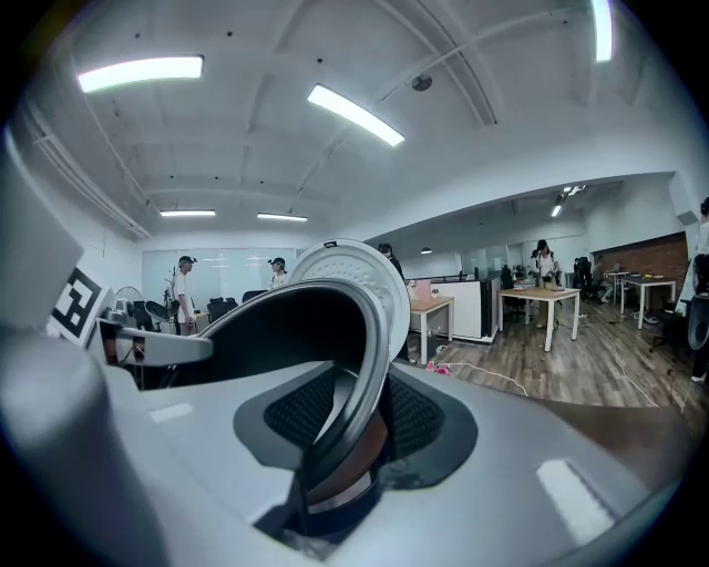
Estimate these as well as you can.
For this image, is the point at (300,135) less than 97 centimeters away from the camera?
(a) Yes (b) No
b
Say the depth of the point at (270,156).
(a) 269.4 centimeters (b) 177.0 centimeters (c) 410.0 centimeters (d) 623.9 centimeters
a
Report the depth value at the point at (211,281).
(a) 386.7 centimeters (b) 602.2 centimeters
a
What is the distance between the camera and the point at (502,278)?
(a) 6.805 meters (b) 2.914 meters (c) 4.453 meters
b
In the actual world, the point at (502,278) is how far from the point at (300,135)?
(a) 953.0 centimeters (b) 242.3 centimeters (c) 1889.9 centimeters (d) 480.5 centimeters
d
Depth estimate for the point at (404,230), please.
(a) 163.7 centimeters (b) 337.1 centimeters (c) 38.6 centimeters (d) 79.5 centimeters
b
